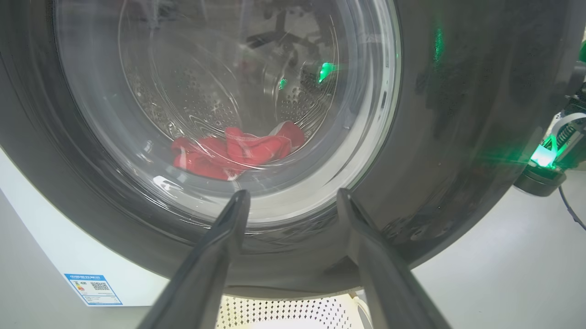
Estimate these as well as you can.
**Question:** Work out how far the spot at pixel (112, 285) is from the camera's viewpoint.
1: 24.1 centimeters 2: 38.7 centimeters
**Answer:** 2: 38.7 centimeters

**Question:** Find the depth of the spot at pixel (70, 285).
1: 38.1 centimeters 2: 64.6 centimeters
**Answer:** 1: 38.1 centimeters

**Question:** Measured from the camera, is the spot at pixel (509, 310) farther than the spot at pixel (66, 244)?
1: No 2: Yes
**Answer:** 2: Yes

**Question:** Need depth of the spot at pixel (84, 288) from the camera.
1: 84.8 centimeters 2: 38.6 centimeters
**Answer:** 2: 38.6 centimeters

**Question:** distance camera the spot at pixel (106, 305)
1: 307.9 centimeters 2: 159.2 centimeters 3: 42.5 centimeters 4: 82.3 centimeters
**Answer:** 3: 42.5 centimeters

